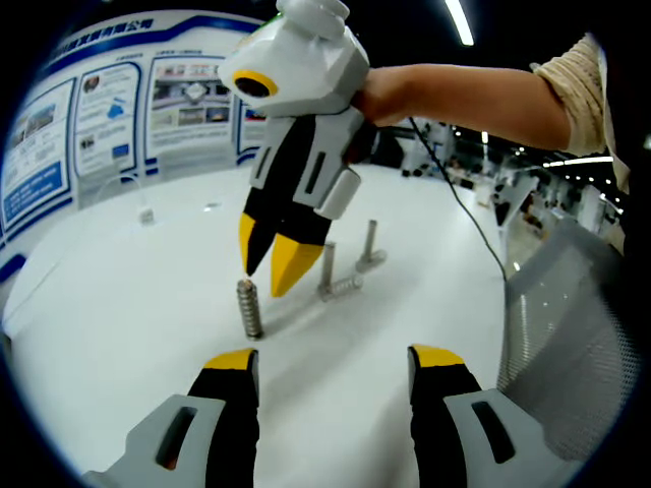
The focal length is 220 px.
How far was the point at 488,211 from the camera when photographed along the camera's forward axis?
754 mm

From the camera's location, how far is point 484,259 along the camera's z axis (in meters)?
0.343

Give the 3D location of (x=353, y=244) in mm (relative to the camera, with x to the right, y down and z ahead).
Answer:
(40, -7, 346)

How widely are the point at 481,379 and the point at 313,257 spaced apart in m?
0.187

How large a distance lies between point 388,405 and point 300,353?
0.082 m

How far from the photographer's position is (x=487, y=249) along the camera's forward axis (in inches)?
15.23

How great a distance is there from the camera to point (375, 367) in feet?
0.506

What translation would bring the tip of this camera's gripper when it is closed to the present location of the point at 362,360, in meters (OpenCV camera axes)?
(0.025, 0.034, 0.045)

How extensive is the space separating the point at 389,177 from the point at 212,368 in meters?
1.202

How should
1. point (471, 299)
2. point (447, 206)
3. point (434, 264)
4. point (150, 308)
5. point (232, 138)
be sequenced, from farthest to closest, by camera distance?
point (232, 138) → point (447, 206) → point (434, 264) → point (471, 299) → point (150, 308)

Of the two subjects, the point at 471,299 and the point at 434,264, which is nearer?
the point at 471,299

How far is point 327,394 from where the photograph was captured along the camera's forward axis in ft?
0.428

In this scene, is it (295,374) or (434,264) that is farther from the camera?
(434,264)

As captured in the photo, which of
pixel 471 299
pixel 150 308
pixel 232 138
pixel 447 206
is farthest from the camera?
pixel 232 138

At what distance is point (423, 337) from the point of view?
18.4 centimetres

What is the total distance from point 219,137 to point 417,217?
2.098m

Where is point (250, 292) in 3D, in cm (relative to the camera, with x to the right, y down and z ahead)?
(-5.5, 3.1, 14.5)

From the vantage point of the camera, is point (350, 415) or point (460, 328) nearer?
point (350, 415)

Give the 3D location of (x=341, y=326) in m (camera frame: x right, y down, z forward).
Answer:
(0.012, 0.073, 0.193)

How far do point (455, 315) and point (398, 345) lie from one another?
9.0 cm

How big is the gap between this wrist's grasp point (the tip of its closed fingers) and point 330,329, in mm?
75

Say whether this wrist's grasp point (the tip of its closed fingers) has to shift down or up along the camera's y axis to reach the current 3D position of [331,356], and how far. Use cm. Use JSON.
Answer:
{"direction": "down", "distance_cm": 3.0}

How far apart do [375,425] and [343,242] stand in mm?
274

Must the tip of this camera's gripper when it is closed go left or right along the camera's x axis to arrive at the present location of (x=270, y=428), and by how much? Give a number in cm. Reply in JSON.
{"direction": "left", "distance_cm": 4.2}

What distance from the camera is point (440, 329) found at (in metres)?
0.192

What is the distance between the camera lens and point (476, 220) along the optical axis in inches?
23.26

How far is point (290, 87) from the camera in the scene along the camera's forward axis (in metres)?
0.090
